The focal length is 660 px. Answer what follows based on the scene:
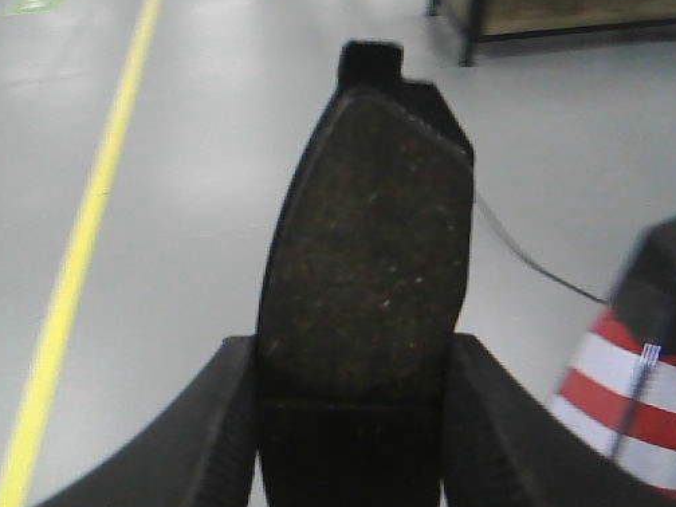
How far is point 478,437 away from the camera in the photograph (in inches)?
3.85

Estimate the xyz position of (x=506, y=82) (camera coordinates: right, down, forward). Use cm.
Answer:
(66.2, -67.4, 256.8)

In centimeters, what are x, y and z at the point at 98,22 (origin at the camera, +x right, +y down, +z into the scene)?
(-117.9, -114.3, 324.6)

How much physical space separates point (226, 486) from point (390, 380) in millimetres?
35

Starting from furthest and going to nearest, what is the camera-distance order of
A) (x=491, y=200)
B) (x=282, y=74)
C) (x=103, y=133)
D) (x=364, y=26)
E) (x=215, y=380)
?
(x=364, y=26), (x=282, y=74), (x=103, y=133), (x=491, y=200), (x=215, y=380)

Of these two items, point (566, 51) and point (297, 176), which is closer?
point (297, 176)

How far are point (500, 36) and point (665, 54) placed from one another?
703 millimetres

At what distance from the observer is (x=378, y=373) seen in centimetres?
11.8

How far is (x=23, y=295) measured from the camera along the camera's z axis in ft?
5.604

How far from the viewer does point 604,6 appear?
2.606m

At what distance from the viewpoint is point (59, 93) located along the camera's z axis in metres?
2.637

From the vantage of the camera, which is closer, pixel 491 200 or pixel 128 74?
pixel 491 200

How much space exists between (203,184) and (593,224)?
1168 millimetres

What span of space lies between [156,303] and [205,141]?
806mm

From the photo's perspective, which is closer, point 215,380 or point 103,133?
point 215,380

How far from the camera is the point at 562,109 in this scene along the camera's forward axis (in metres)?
2.376

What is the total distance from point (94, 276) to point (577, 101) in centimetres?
177.2

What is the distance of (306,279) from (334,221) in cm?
1.1

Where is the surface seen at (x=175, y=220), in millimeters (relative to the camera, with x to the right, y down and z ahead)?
(-473, -96, 1931)

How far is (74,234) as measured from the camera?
1.901m

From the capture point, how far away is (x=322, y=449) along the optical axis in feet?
0.385

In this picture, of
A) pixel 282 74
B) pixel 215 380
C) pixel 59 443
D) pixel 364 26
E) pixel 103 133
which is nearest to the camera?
pixel 215 380

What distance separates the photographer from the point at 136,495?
0.249ft
